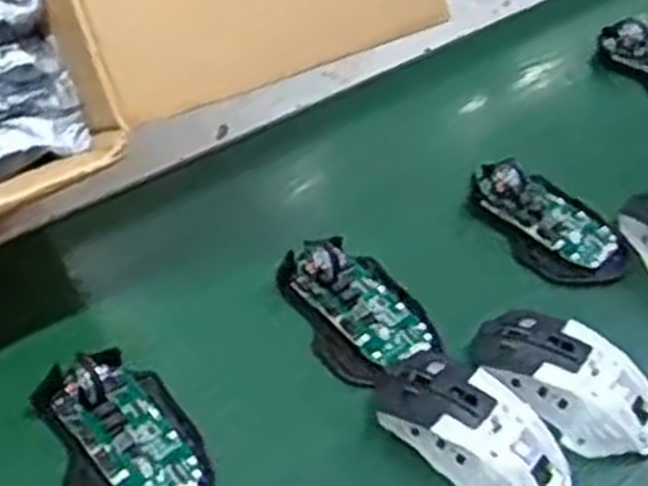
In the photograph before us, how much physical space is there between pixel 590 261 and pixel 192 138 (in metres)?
0.283

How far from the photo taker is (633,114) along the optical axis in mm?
783

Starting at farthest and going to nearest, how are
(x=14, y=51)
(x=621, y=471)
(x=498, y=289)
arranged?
1. (x=498, y=289)
2. (x=621, y=471)
3. (x=14, y=51)

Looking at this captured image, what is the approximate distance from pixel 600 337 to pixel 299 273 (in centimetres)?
18.0

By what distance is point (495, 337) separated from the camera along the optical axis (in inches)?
23.58

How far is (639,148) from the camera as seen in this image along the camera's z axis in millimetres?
761

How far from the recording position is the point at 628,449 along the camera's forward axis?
0.567m

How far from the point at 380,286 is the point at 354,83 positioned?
0.734 feet

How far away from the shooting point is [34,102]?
1.682 ft

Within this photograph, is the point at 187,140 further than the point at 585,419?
Yes

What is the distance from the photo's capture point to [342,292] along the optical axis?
24.22 inches

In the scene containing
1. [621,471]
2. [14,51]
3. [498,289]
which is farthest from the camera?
[498,289]

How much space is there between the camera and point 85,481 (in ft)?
1.701

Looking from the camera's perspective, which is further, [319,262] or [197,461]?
[319,262]

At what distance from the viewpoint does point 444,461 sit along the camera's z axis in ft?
1.783

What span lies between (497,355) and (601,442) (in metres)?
0.075

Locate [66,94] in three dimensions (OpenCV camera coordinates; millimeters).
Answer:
(-134, -77, 521)

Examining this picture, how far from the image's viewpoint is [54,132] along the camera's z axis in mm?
521

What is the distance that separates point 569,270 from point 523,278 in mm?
30

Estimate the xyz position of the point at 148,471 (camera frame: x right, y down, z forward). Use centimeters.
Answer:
(-9.2, 12.0, 52.0)

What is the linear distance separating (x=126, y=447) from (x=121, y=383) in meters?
0.040

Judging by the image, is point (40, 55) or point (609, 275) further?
point (609, 275)

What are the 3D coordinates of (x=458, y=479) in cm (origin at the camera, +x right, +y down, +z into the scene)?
(7.2, 12.7, 54.0)
